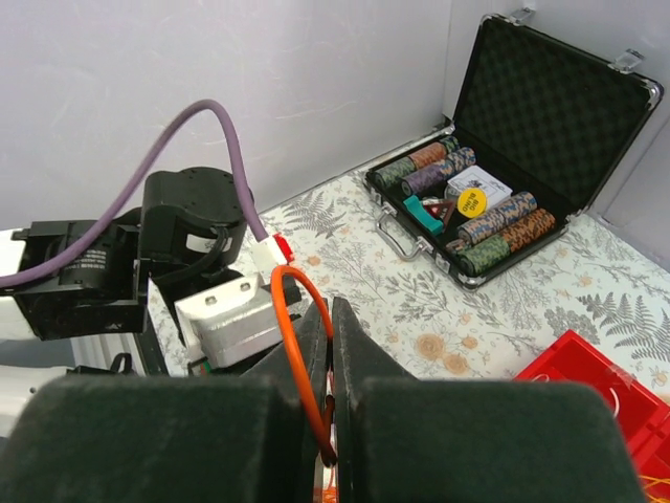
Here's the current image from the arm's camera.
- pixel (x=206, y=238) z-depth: 26.2 centimeters
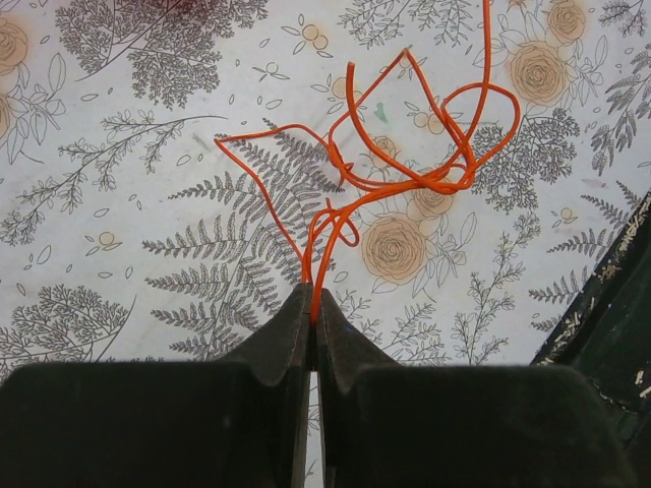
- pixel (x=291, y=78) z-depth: 22.8 centimeters
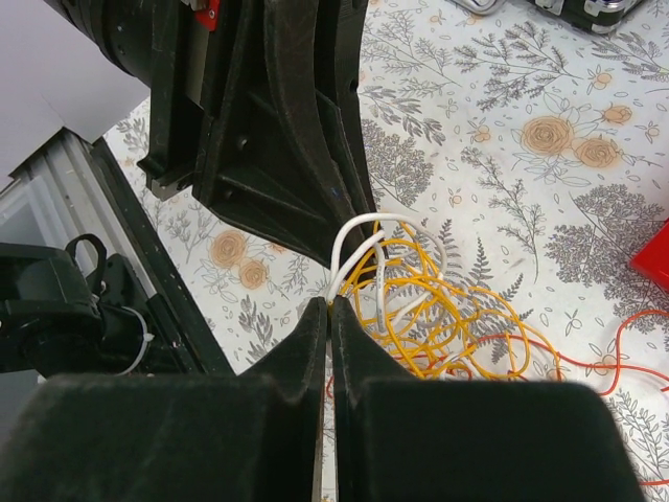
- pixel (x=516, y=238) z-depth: 32.3 centimeters
